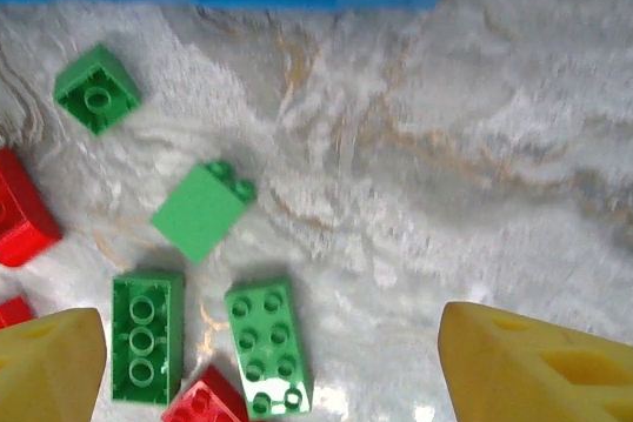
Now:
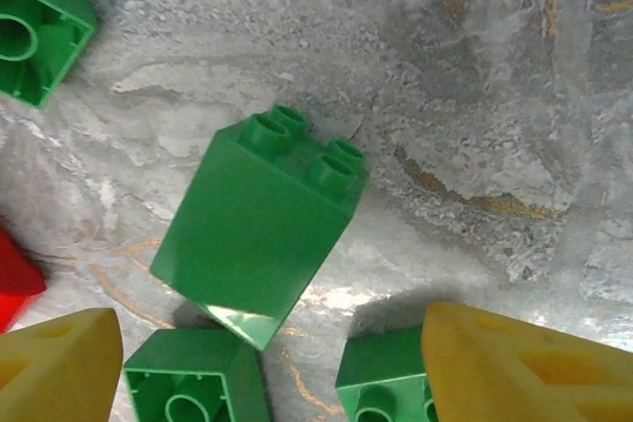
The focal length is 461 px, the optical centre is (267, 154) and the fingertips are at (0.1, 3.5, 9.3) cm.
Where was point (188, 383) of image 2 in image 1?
[146, 291]
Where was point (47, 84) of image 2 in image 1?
[104, 125]
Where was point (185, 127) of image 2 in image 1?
[171, 161]
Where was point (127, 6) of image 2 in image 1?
[156, 96]
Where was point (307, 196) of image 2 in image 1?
[231, 198]
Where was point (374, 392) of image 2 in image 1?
[242, 299]
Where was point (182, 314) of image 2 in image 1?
[143, 264]
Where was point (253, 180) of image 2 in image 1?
[209, 185]
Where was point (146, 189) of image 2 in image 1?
[141, 190]
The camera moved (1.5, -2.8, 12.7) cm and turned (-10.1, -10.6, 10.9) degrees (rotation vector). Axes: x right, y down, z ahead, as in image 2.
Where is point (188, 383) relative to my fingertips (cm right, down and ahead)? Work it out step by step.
Match in image 1: (146, 291)
Lens distortion: small
Corrected for the turn = (146, 291) rotated by (10.1, 10.6, -10.9) degrees = (255, 215)
Disparity in y = 215 - 383 = -168 px
Pixels from centre = 215 - 154 = 61 px
Depth = (focal length * move down - pixels from centre * move ahead) / disparity = (461 * (-2.8) - 61 * 12.7) / (-168) = (-1290.8 - 774.7) / (-168) = -2065.5 / (-168) = 12.3 cm
Right of the camera = (x - centre x) * depth / focal length = (188 - 267) * 12.3 / 461 = -2.1 cm
Down from the camera = (y - centre y) * depth / focal length = (383 - 154) * 12.3 / 461 = 6.1 cm
Offset = (right, down, depth) - fingertips = (-2.1, 6.1, 12.3) - (0.1, 3.5, 9.3) = (-2.2, 2.6, 3.0) cm
Between the fingers? no
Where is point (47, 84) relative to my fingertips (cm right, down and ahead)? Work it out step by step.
Match in image 1: (104, 125)
Lens distortion: small
Corrected for the turn = (104, 125) rotated by (10.1, 10.6, -10.9) degrees = (182, 68)
Disparity in x = 182 - 47 = 135 px
Pixels from centre = 182 - 267 = -85 px
Depth = (focal length * move right - pixels from centre * move ahead) / disparity = (461 * 1.5 - (-85) * 12.7) / 135 = (691.5 - (-1079.5)) / 135 = 1771 / 135 = 13.1 cm
Right of the camera = (x - centre x) * depth / focal length = (47 - 267) * 13.1 / 461 = -6.3 cm
Down from the camera = (y - centre y) * depth / focal length = (84 - 154) * 13.1 / 461 = -2.0 cm
Offset = (right, down, depth) - fingertips = (-6.3, -2.0, 13.1) - (0.1, 3.5, 9.3) = (-6.4, -5.5, 3.8) cm
Between the fingers? no
